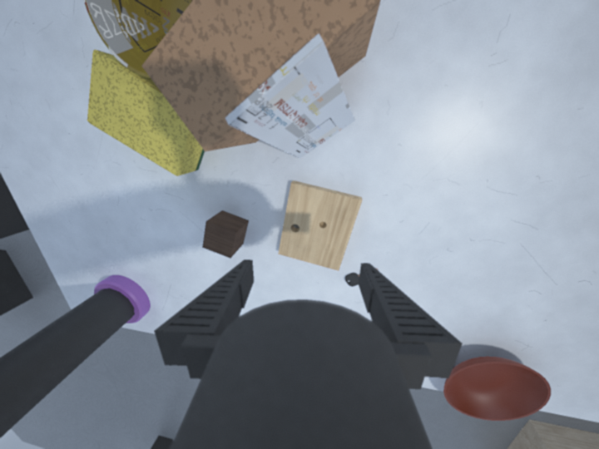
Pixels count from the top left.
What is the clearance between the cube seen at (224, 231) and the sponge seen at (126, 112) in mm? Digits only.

55

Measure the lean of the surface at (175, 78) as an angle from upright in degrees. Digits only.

90

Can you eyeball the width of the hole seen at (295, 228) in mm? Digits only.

11

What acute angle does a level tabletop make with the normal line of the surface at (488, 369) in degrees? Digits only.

90

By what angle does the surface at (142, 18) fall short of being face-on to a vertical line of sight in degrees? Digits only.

57

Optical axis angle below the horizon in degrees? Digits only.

64

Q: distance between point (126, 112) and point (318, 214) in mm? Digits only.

215

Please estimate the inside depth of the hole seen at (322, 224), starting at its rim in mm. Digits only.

8

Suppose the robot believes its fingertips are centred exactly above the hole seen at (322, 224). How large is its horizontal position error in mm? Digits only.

11

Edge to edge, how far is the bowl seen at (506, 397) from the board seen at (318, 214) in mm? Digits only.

196

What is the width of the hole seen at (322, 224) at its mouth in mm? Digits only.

8

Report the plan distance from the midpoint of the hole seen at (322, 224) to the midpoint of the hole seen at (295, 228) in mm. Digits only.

33

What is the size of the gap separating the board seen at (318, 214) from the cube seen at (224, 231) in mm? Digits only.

46

